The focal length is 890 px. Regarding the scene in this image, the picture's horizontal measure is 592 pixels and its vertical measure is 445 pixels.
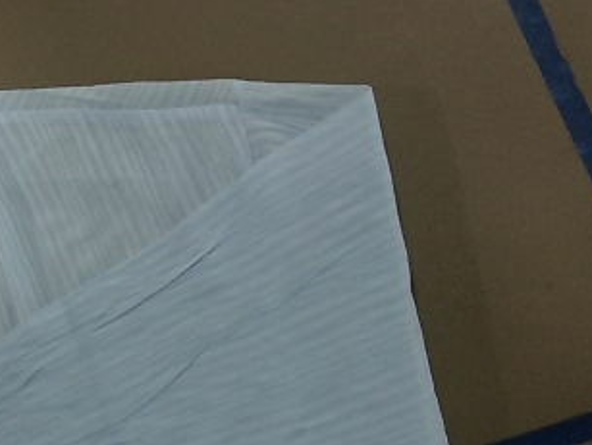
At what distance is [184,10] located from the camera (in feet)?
1.257

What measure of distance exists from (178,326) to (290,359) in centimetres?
5.1

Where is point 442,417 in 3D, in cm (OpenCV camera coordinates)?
(5.6, 7.5, 35.9)

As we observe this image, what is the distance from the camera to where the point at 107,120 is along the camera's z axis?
389 millimetres

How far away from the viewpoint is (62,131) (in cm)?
39.4

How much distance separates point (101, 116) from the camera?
390 mm

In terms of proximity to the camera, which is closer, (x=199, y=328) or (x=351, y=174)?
(x=351, y=174)

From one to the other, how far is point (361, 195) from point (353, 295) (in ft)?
0.129

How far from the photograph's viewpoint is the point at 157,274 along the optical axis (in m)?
0.384

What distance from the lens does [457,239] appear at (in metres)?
0.357

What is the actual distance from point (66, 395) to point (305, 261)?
4.98 inches

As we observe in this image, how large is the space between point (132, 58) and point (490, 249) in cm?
17.1

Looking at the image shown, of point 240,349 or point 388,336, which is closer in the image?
point 388,336

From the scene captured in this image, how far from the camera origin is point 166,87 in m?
0.383

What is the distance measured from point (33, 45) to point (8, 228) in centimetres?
8.6

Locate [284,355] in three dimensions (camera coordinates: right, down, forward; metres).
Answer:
(-0.005, 0.054, 0.367)

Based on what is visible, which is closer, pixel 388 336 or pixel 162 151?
pixel 388 336

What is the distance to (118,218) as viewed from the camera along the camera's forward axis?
38.8cm

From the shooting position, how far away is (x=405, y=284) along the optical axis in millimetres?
347

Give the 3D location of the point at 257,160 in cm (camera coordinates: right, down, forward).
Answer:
(-1.6, -2.6, 37.2)

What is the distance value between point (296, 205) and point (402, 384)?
3.15 inches
